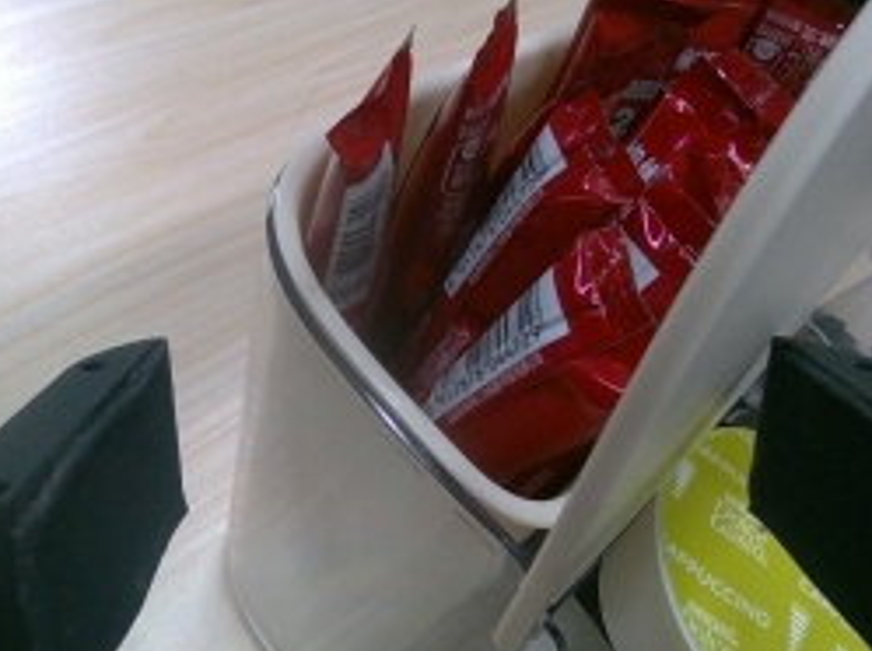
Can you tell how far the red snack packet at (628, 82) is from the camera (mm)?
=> 160 mm
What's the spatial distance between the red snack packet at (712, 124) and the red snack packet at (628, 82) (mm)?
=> 20 mm
